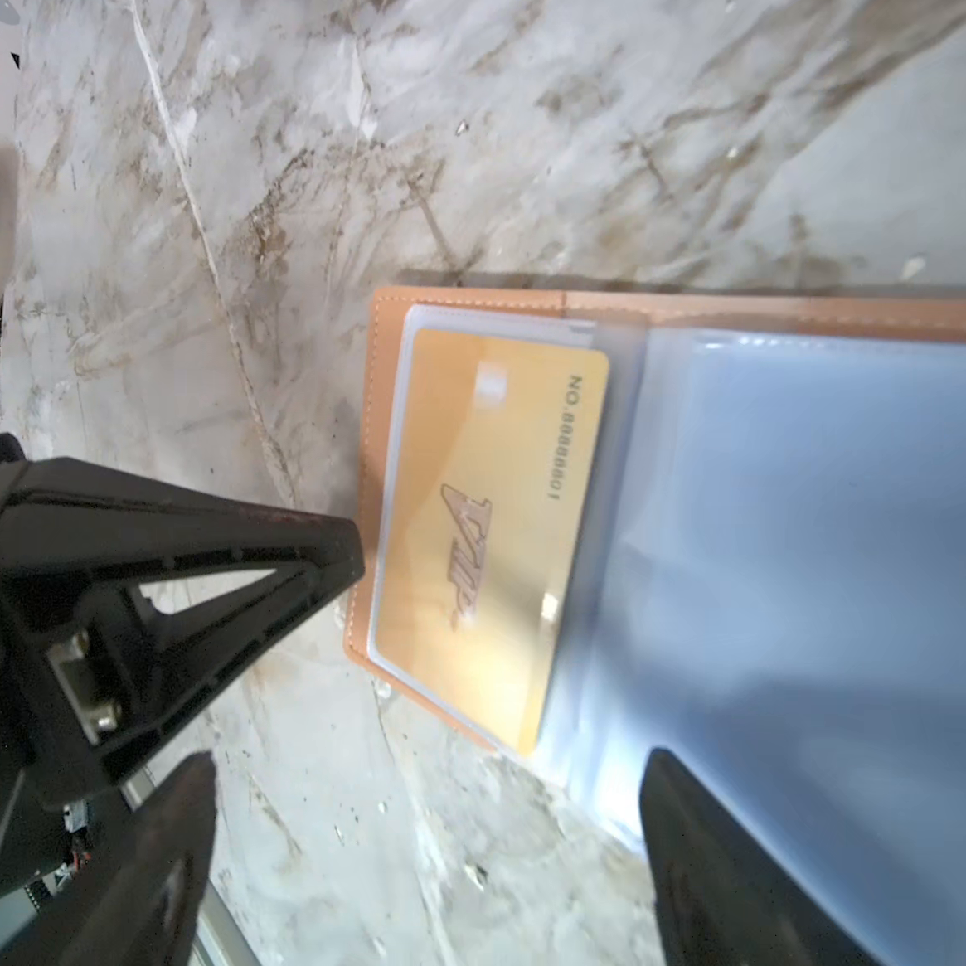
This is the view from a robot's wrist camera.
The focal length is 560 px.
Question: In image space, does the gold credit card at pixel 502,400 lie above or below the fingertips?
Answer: above

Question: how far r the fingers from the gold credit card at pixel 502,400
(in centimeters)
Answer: approx. 7.5 cm

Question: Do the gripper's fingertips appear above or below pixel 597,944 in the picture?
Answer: above

